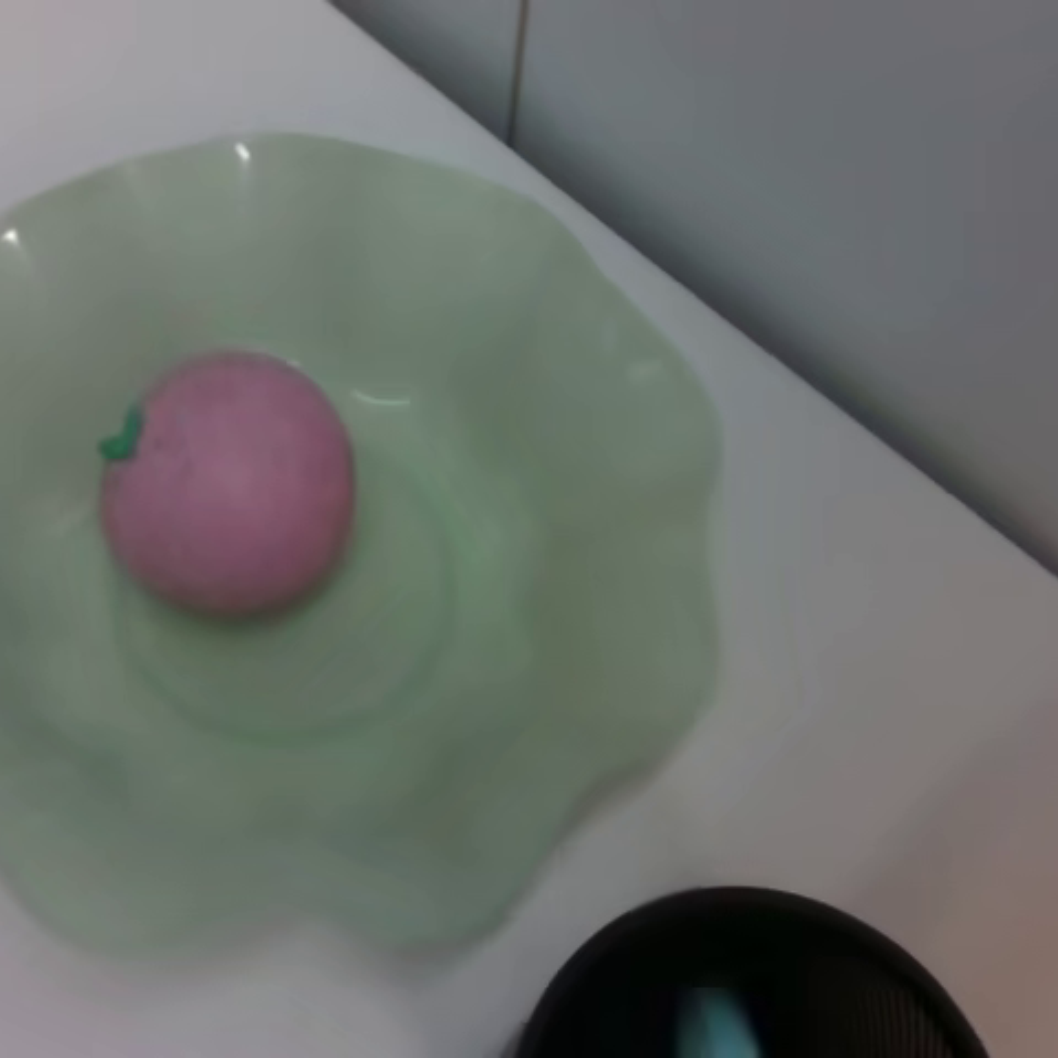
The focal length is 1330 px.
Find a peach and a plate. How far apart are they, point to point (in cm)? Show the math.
Peach: at (228, 483), depth ~ 31.6 cm
Plate: at (576, 552), depth ~ 34.8 cm
Offset in the image plane ~ 8.8 cm
Depth offset = 34.8 - 31.6 = 3.2 cm
Total distance = sqrt(offset in the image plane**2 + depth offset**2) = sqrt(8.8**2 + 3.2**2) = 9.4 cm
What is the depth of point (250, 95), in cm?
44.1
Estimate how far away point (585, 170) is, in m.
0.433
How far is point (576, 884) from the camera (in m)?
0.332
